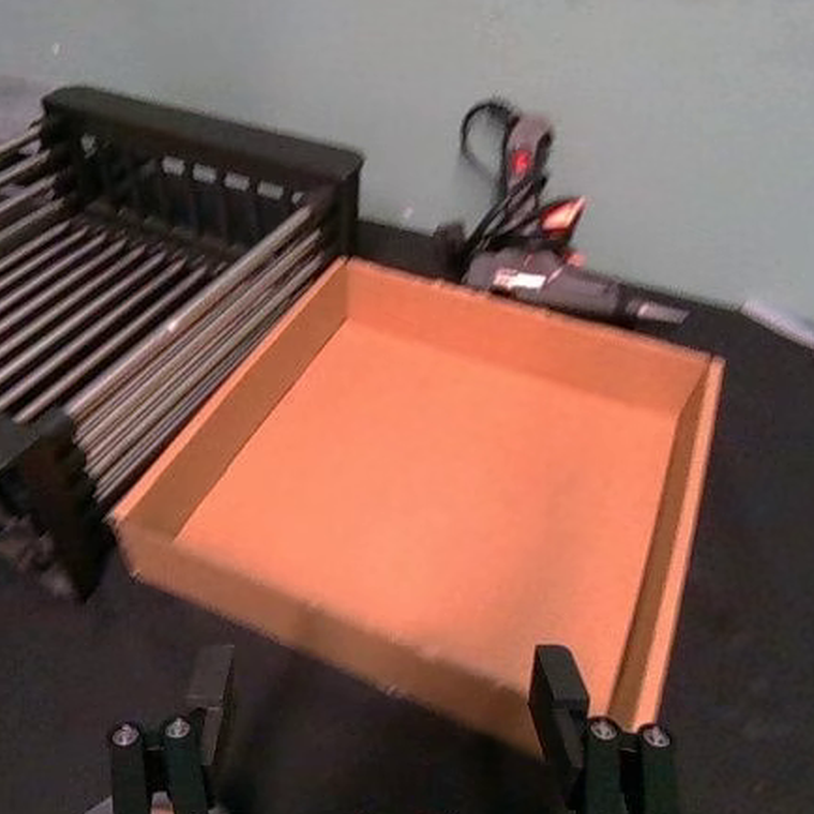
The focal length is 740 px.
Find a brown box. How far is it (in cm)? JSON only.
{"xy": [443, 481], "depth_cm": 34.3}
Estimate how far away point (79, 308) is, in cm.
42.5
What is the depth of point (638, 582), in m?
0.304
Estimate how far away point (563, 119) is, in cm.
41.2
